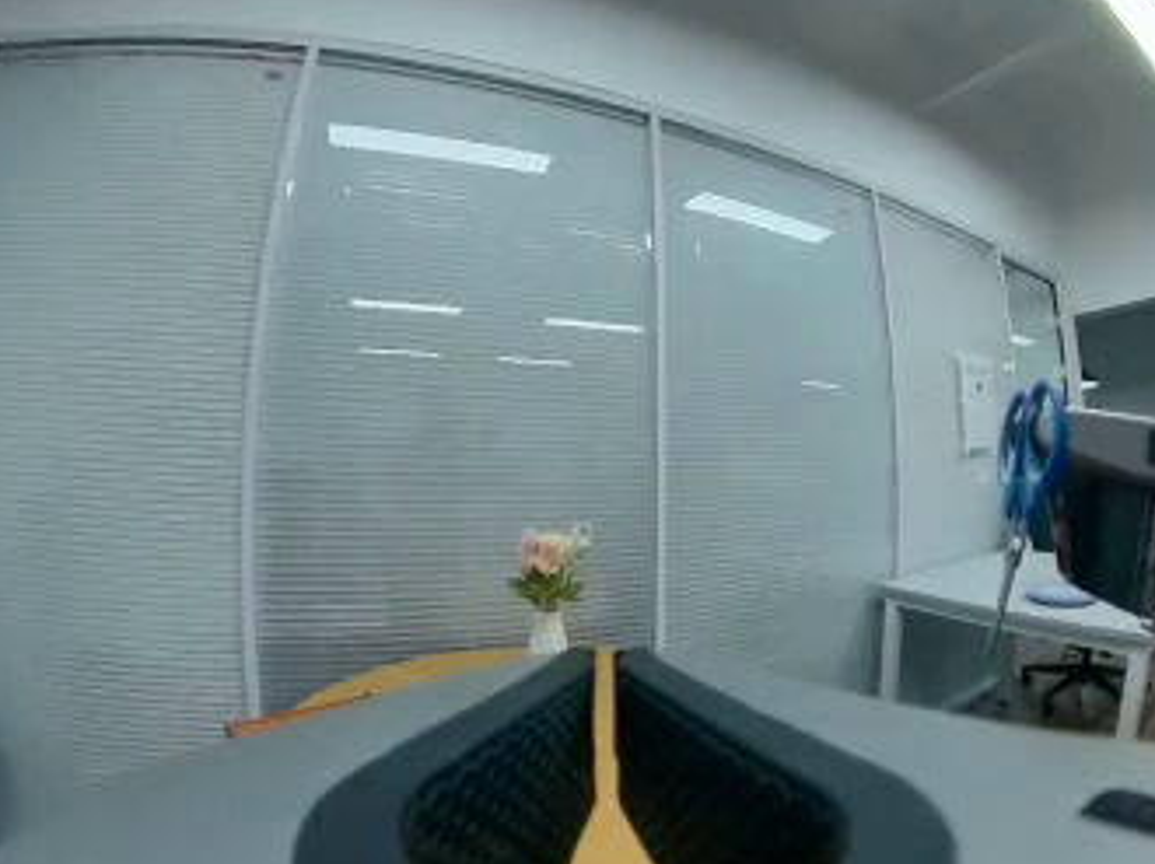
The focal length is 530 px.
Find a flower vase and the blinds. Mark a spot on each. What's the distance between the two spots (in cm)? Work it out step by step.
Flower vase: pixel (554, 571), depth: about 87.9 cm
Blinds: pixel (442, 418), depth: about 133.7 cm
Difference in the image plane: about 39.9 cm
Depth difference = 133.7 - 87.9 = 45.8 cm
Straight-line distance = sqrt(difference in the image plane^2 + depth difference^2) = sqrt(39.9^2 + 45.8^2) = 60.7 cm
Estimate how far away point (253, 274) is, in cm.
120.2
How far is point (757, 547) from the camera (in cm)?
163.1
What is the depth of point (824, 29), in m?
2.091
